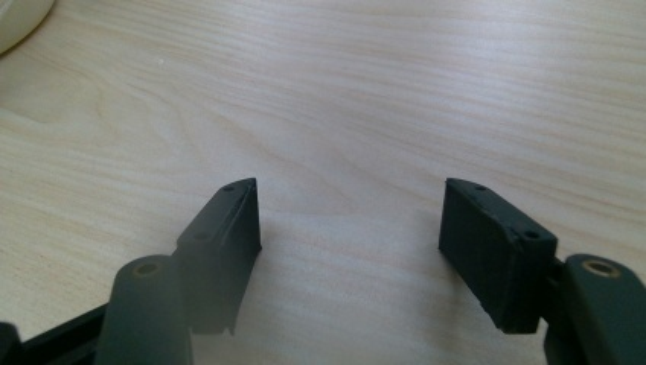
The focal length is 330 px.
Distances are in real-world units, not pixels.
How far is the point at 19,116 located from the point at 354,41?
150mm

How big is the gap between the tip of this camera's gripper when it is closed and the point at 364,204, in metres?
0.007

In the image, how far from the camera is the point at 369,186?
120mm

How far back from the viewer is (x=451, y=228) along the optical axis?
8.7 centimetres

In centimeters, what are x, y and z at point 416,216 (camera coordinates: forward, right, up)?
(11.4, 3.3, -1.2)

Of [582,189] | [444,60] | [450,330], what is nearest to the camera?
[450,330]

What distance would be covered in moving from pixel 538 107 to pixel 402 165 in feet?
0.222

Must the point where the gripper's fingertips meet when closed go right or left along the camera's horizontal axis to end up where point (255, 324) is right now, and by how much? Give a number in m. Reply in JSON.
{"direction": "left", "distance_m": 0.029}

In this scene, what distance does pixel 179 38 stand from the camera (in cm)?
16.3

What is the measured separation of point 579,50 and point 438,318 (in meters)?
0.148

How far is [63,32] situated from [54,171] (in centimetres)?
8.8

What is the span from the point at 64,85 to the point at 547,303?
0.629 ft

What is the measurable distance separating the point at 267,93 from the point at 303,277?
0.081 m

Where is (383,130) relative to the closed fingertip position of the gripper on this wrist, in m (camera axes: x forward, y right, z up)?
(0.021, 0.016, 0.028)

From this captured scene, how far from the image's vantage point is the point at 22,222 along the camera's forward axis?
113 mm

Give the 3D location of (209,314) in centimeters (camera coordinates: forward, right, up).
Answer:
(6.8, -2.3, -2.7)

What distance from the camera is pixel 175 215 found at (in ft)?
0.376

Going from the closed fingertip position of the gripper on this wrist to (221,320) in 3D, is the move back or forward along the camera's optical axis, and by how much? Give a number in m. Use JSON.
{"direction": "back", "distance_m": 0.043}

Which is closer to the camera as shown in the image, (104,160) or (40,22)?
(104,160)

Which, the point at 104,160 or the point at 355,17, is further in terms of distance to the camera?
the point at 355,17

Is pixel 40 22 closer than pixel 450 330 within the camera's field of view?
No

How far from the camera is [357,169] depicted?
0.124 metres

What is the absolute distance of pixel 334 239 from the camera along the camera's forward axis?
11.0 cm

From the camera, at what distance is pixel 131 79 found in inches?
5.86

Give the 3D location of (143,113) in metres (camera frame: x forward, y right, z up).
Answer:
(0.138, -0.075, 0.029)

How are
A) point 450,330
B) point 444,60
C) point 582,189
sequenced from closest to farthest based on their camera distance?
point 450,330
point 582,189
point 444,60

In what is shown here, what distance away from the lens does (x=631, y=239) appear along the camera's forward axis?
0.361 ft
